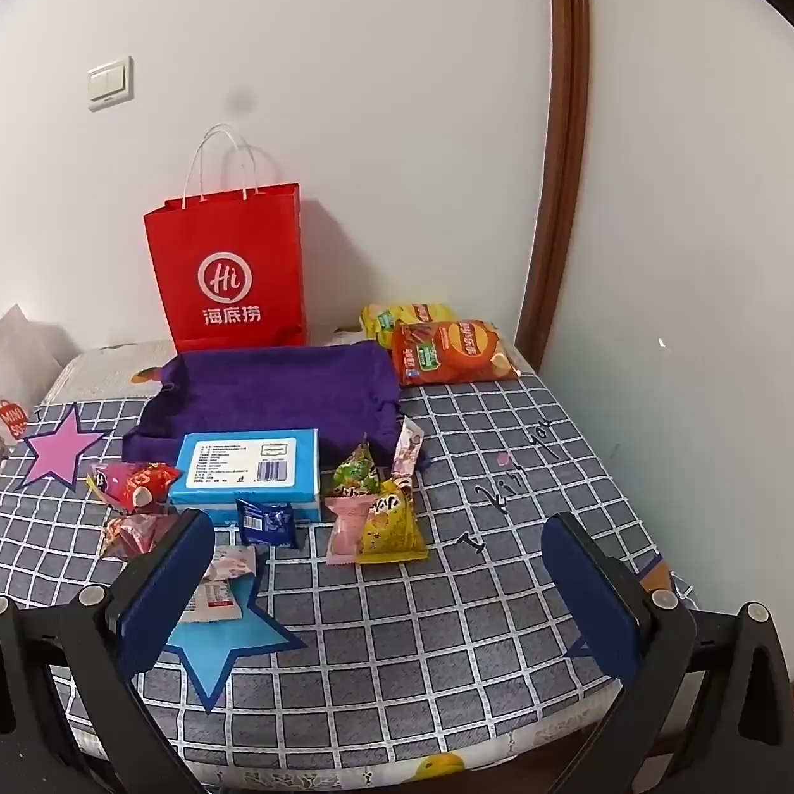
Measured side to side, is the orange chip bag near (460,350) larger than 2 in?
=> Yes.
How far into the scene is the pink star near (55,450), counting from the camera? I need it in inches.
=> 16.9 in.
